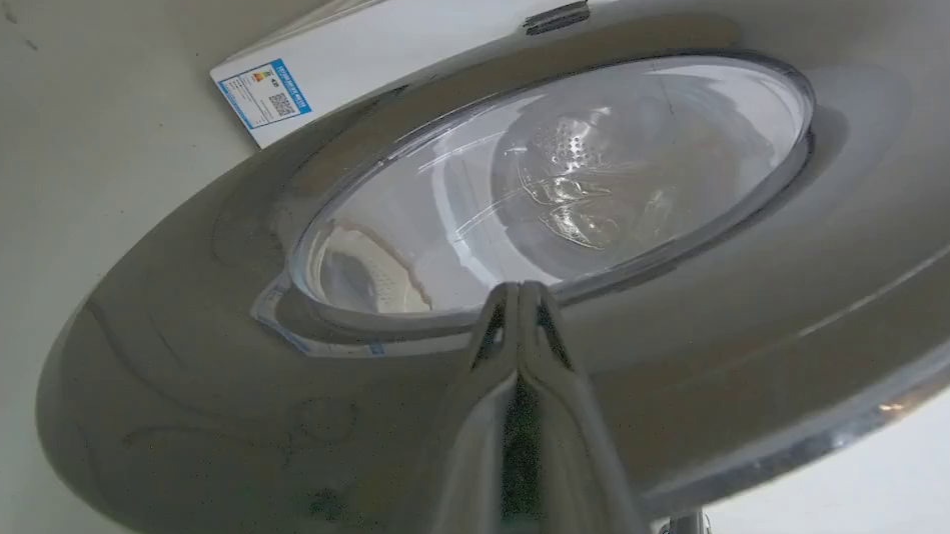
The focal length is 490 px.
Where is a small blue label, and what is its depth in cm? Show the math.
Location: (262, 94)
Edges: (254, 68), (274, 122)
Apparent size = sqrt((274 - 254)^2 + (122 - 68)^2) = 58 px
Real size ≈ 6.8 cm
Distance = focal length * real size / apparent size = 490 * 6.8 / 58 = 57.4 cm
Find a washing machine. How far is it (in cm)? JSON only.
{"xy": [493, 11], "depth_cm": 48.3}
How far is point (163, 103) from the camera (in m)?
0.551
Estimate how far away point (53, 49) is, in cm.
45.2
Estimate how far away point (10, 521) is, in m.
0.393
